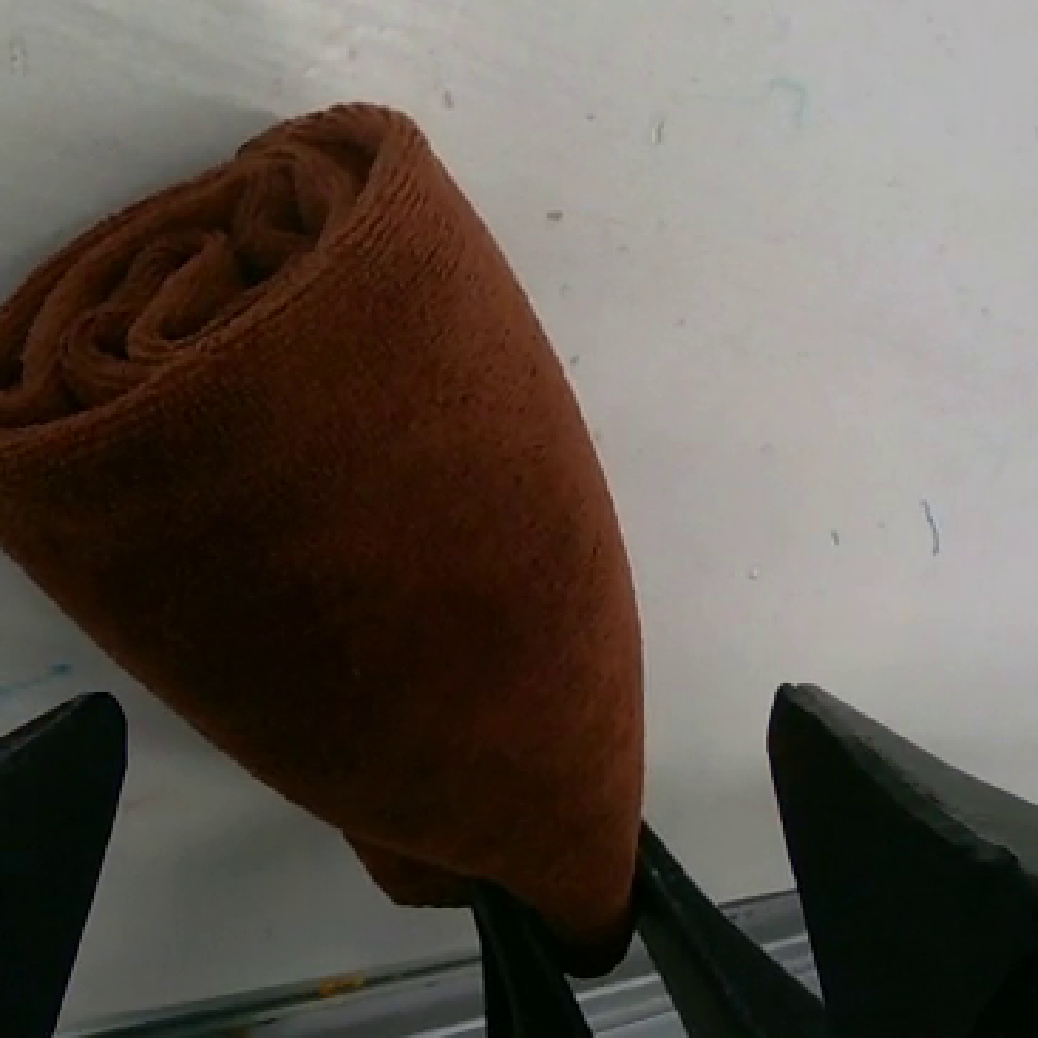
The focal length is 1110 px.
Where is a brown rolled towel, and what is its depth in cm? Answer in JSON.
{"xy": [324, 514], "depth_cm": 13.8}
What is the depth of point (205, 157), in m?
0.179
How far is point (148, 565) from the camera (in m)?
0.135
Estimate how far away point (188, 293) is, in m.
0.146
